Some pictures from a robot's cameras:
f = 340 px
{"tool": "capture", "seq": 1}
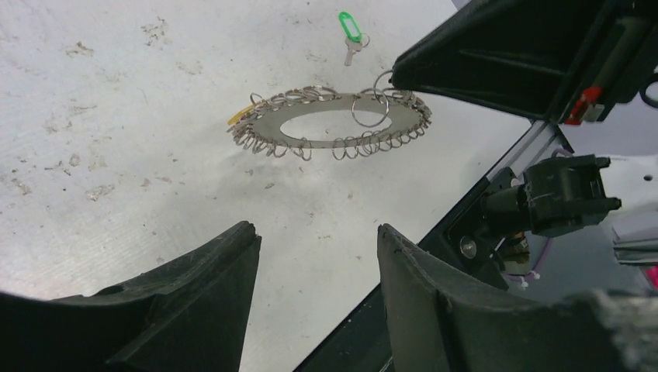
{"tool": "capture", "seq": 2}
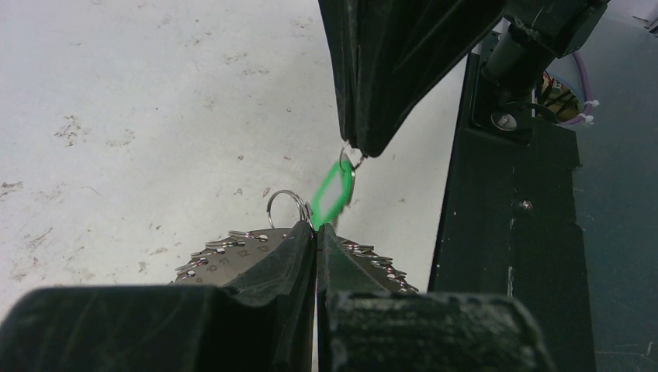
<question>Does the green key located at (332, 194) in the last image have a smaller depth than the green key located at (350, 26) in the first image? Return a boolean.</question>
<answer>true</answer>
